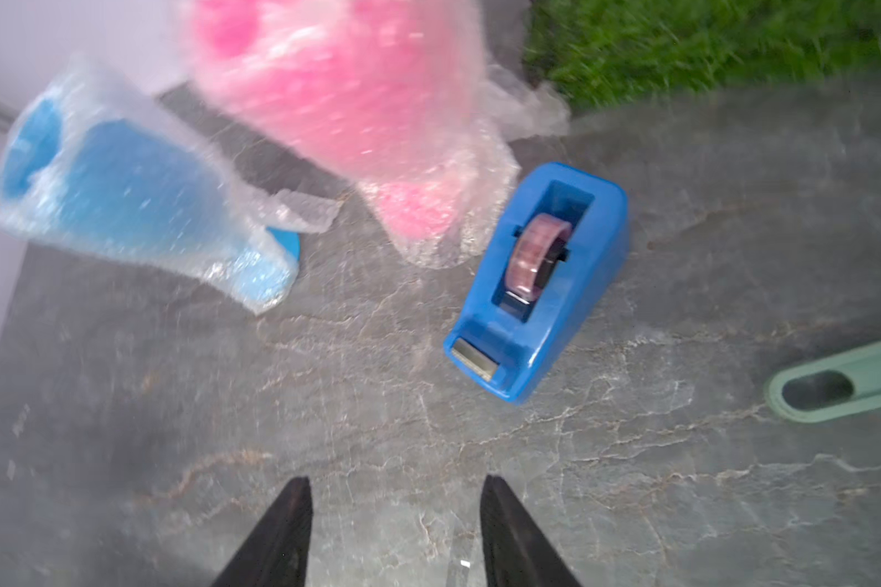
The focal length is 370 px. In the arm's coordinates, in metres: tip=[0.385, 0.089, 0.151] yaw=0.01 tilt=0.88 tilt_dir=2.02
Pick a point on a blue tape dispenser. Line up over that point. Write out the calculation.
Blue tape dispenser: pixel (557, 249)
Spot straight below the gripper: (506, 456)
Error right in the picture ≈ 0.043 m
Error up in the picture ≈ 0.092 m
Picture right, in the arm's axes = (cos(yaw), sin(yaw)) = (cos(0.01), sin(0.01)) = (1.000, 0.010)
Picture up, in the arm's axes = (-sin(yaw), cos(yaw)) = (-0.010, 1.000)
Move = error right * picture right + error up * picture up = 0.043 * (1.000, 0.010) + 0.092 * (-0.010, 1.000) = (0.042, 0.092) m
New position = tip + move = (0.385, 0.089) + (0.042, 0.092) = (0.427, 0.181) m
Distance to move = sqrt(0.042^2 + 0.092^2) = 0.101 m
Lined up before moving (within 0.02 m)? 0.101 >= 0.02, so no
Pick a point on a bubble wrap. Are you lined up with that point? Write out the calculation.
Bubble wrap: pixel (111, 182)
Spot straight below the gripper: (506, 456)
Error right in the picture ≈ -0.154 m
Error up in the picture ≈ 0.124 m
Picture right, in the arm's axes = (cos(yaw), sin(yaw)) = (cos(0.01), sin(0.01)) = (1.000, 0.010)
Picture up, in the arm's axes = (-sin(yaw), cos(yaw)) = (-0.010, 1.000)
Move = error right * picture right + error up * picture up = -0.154 * (1.000, 0.010) + 0.124 * (-0.010, 1.000) = (-0.155, 0.122) m
New position = tip + move = (0.385, 0.089) + (-0.155, 0.122) = (0.230, 0.211) m
Distance to move = sqrt((-0.155)^2 + 0.122^2) = 0.197 m
Lined up (within 0.02 m)? 0.197 >= 0.02, so no
